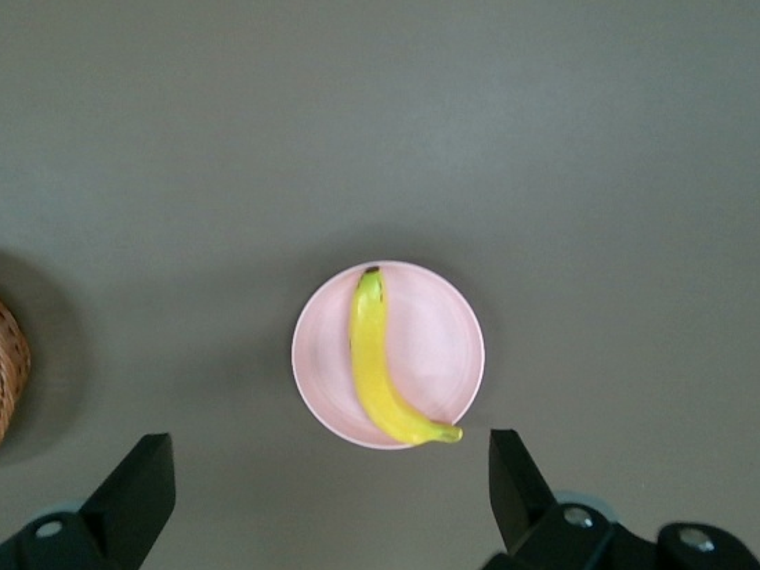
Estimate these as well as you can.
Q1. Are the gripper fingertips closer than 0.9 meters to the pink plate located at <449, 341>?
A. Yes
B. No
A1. A

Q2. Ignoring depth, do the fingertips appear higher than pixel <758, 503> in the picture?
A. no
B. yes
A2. B

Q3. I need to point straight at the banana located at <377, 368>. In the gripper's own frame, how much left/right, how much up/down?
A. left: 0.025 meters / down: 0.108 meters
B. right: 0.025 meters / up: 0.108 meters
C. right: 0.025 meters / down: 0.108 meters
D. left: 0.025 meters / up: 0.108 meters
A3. C

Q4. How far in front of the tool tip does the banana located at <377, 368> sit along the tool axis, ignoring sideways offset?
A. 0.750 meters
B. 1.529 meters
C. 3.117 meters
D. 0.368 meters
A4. D

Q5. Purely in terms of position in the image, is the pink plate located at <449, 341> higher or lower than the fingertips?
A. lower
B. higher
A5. B

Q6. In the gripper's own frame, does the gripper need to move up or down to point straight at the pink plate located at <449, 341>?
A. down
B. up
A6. A

